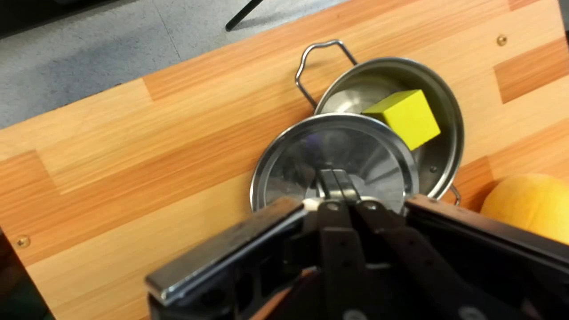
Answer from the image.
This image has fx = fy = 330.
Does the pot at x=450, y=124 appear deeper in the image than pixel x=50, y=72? No.
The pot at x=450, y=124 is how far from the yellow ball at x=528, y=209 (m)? ~0.070 meters.
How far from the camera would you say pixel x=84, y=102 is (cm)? ~18.8 centimeters.
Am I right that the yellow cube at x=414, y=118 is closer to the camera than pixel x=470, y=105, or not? Yes.
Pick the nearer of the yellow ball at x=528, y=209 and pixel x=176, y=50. The yellow ball at x=528, y=209.
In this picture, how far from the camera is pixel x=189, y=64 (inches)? ~7.8 inches.
